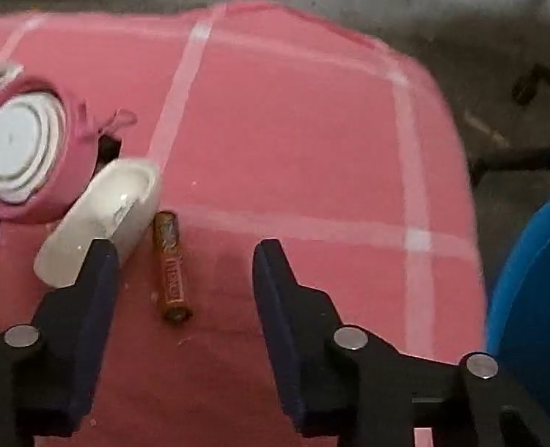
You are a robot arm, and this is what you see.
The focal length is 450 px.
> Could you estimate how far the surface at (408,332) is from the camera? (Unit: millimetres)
about 135 millimetres
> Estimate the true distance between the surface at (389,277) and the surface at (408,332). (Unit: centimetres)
about 2.0 centimetres
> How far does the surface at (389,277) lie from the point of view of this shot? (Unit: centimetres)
about 14.6 centimetres
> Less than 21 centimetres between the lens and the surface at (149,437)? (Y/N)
Y
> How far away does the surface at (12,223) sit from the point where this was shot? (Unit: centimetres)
about 14.7 centimetres
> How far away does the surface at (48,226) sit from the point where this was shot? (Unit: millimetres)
about 150 millimetres
